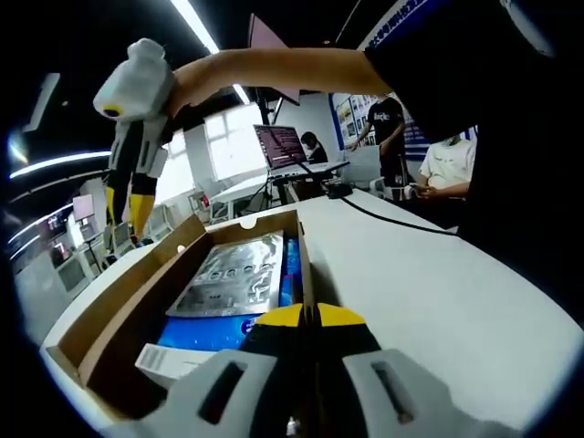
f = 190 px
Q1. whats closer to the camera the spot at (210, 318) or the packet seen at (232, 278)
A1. spot at (210, 318)

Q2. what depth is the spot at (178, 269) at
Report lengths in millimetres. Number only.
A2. 207

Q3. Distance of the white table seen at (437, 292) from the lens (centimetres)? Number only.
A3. 17

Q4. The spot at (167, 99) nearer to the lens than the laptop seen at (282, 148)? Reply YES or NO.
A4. YES

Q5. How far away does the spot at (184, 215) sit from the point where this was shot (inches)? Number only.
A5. 162

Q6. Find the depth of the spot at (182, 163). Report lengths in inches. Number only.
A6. 150

